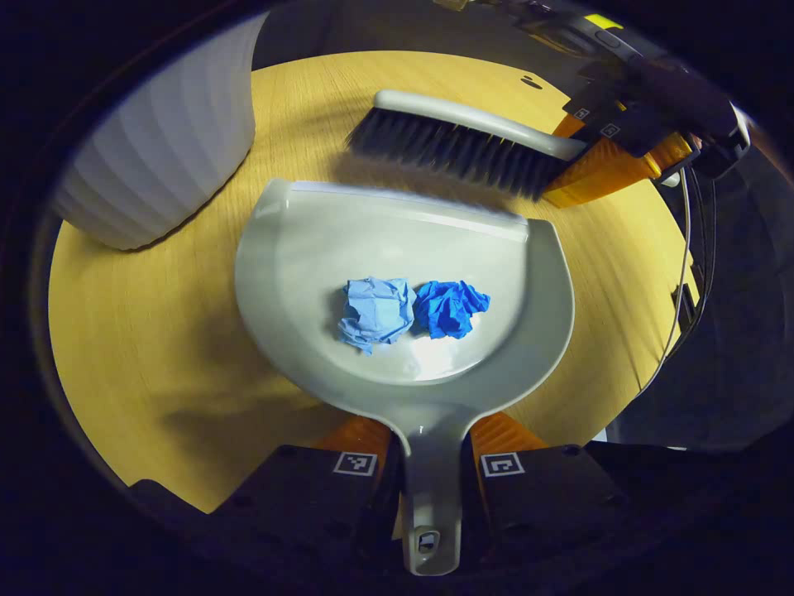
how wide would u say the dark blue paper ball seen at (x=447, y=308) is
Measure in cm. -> 4.2
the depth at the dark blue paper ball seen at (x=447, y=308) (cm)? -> 14.1
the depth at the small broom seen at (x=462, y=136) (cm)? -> 12.6
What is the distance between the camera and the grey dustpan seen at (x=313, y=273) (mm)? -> 142
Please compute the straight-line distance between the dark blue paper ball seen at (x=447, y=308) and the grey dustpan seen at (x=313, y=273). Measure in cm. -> 8.0
